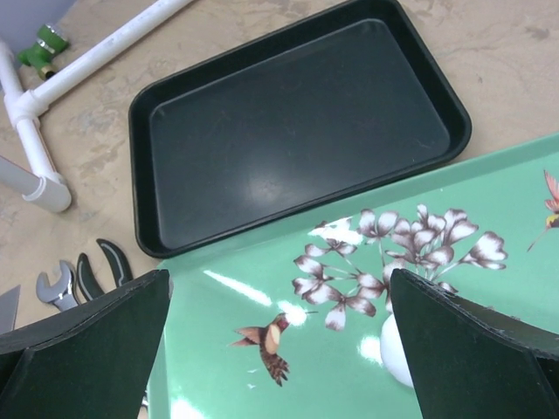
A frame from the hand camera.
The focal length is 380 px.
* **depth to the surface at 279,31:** 45.2 centimeters.
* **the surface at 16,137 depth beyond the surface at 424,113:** 17.9 centimeters.
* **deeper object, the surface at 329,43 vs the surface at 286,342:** The surface at 329,43.
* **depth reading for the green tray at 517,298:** 28.7 centimeters.
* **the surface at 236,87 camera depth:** 46.8 centimeters.
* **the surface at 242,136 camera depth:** 43.3 centimeters.
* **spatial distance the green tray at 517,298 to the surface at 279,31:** 37.3 centimeters.
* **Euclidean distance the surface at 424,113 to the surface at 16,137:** 56.2 centimeters.
